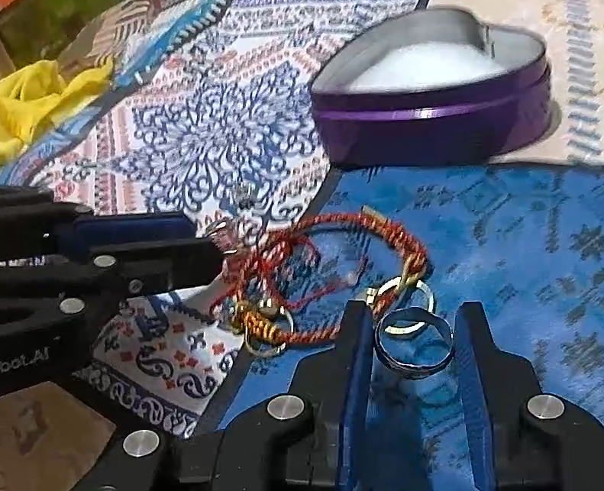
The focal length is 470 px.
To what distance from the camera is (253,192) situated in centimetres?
21.5

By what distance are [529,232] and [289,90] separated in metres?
0.177

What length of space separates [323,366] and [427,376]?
0.048 m

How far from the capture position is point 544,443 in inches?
2.64

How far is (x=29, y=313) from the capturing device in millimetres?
113

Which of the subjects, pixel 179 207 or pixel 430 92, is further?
pixel 179 207

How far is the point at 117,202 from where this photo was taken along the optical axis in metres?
0.215

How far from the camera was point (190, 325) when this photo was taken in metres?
0.170

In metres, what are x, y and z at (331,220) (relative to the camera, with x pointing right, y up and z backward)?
(0.011, 0.010, -0.183)

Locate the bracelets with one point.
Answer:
[346, 263]

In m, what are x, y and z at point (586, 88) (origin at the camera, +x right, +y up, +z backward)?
(0.127, 0.071, -0.178)

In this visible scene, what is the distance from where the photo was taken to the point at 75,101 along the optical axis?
0.597m

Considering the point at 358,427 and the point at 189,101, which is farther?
the point at 189,101

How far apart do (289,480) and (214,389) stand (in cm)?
8.6

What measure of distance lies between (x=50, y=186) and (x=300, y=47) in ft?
0.598

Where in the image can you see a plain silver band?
(415, 347)

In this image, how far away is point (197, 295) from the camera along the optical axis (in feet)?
0.590

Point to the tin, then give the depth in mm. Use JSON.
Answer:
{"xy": [430, 133], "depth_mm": 168}

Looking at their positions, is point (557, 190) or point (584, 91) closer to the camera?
point (557, 190)

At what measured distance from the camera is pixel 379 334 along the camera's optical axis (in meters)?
0.145
